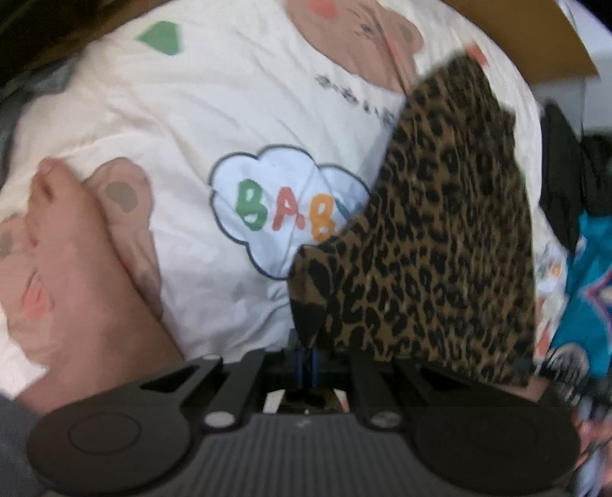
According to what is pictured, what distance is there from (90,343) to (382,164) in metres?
0.258

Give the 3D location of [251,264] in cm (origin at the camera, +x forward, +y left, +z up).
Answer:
(19.9, 3.6, -0.4)

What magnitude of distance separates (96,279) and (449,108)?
335 mm

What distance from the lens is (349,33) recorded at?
8.14 inches

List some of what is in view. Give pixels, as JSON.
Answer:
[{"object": "leopard-print garment", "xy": [439, 244]}]

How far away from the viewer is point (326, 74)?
0.676 ft

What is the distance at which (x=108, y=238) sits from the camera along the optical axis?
16.4 centimetres

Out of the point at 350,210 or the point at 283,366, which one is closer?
the point at 283,366

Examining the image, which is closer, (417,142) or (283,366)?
(283,366)

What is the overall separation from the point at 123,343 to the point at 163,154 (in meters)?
0.131

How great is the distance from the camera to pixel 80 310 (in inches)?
5.14

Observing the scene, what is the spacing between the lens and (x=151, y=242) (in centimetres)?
17.9

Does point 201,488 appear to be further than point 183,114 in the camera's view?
No

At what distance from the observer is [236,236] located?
19.4 cm

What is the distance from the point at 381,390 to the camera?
0.070m

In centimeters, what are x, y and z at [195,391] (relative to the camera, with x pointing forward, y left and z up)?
(6.8, 3.0, -3.7)

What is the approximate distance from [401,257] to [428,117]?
0.140 metres

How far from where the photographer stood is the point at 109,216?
169mm
